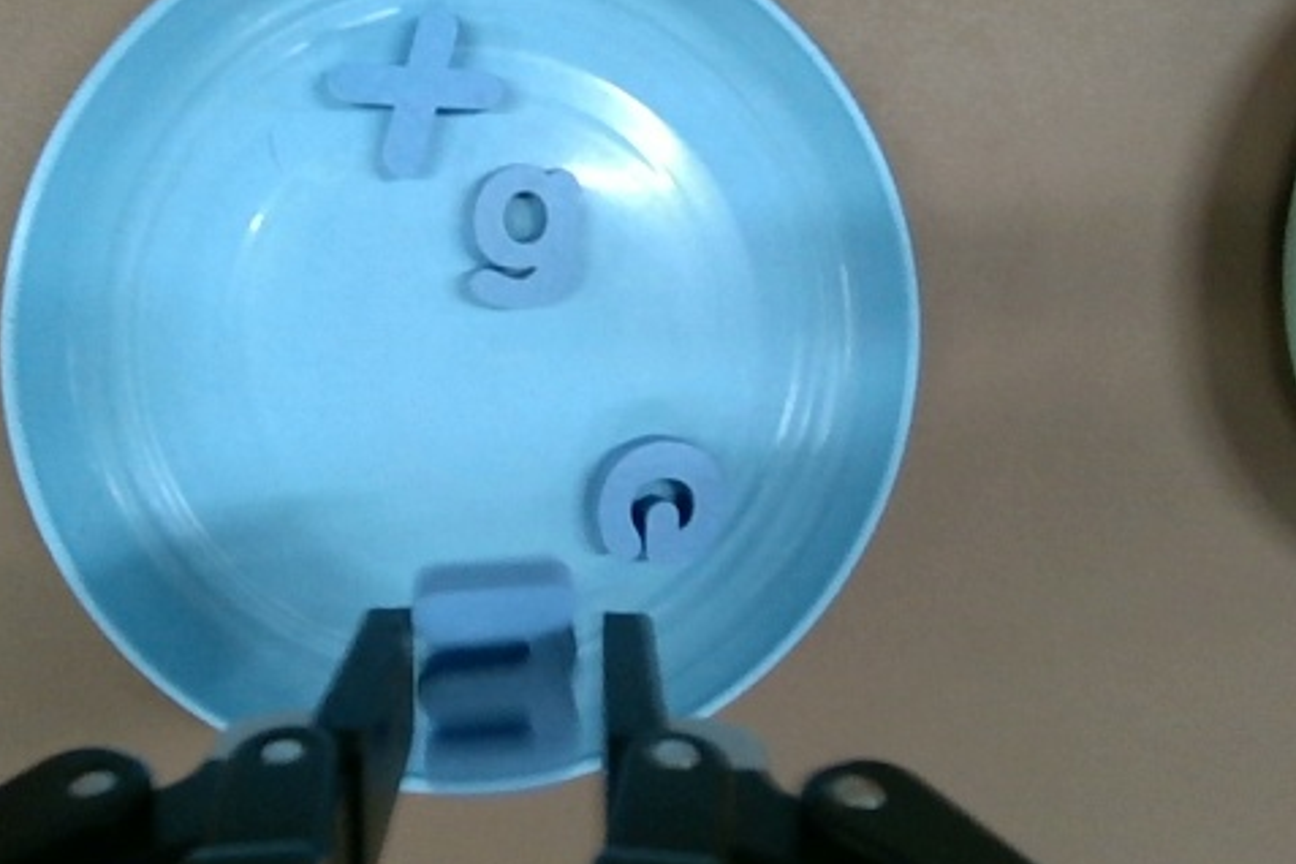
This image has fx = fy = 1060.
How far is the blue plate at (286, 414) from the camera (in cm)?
22.8
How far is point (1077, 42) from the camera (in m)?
0.270
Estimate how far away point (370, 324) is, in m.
0.243
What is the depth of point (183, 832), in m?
0.109
